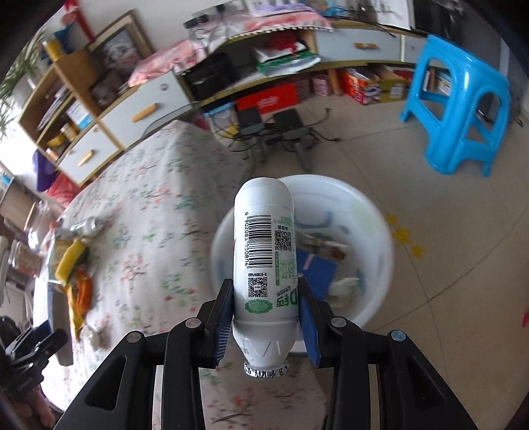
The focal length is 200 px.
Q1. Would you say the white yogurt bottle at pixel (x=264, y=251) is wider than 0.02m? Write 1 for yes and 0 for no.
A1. 1

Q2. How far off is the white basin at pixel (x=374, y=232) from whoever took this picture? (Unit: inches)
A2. Estimated at 7.3in.

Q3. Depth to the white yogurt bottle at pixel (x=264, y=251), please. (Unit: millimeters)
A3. The camera is 105mm from the white yogurt bottle at pixel (x=264, y=251).

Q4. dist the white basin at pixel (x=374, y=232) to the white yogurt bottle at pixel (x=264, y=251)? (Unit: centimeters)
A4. My estimate is 13.8cm.

